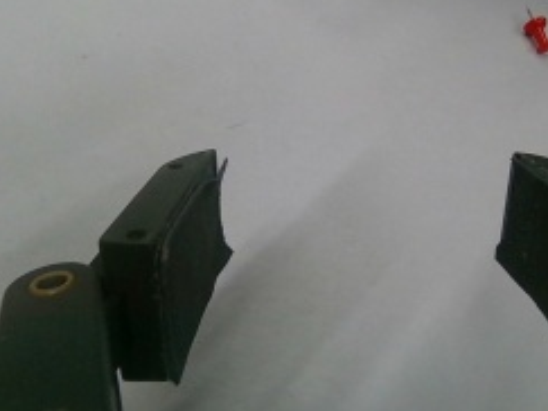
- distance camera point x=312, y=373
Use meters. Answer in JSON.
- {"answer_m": 0.121}
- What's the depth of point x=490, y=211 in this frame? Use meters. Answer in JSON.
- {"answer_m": 0.151}
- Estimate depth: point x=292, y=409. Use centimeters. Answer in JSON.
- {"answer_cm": 11.7}
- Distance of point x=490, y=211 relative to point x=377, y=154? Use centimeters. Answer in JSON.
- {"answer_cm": 4.0}
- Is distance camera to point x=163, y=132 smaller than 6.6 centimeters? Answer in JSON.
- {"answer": false}
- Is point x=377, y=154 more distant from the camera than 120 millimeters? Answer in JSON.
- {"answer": true}
